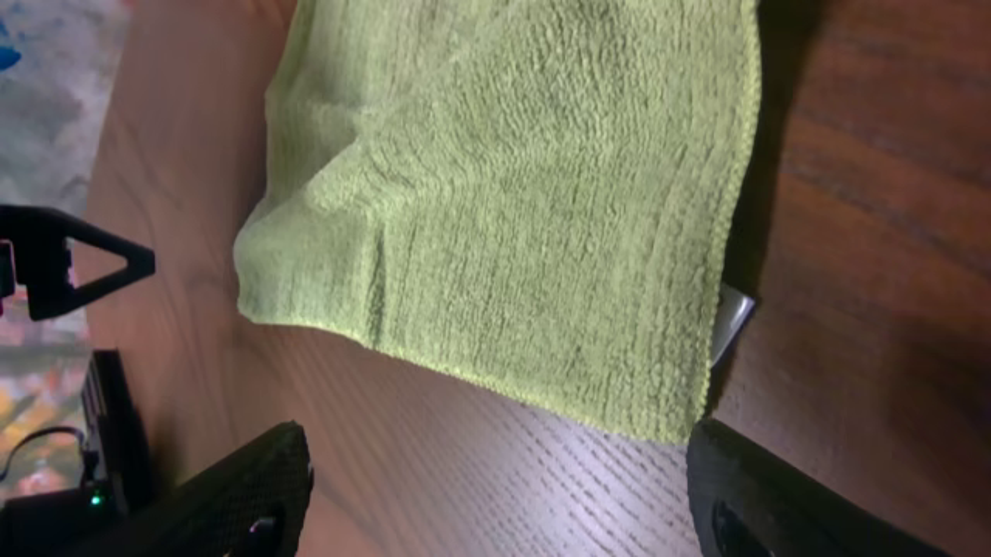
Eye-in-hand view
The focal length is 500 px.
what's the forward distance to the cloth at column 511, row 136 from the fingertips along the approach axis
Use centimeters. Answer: About 11.3 cm.
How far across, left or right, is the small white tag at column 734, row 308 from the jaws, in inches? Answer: Approximately 2.6 in to the right.
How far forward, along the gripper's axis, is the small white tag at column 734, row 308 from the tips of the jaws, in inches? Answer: 1.8 in forward.
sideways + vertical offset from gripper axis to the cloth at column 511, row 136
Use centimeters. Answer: Shift 0.7 cm to the right and 4.2 cm up.
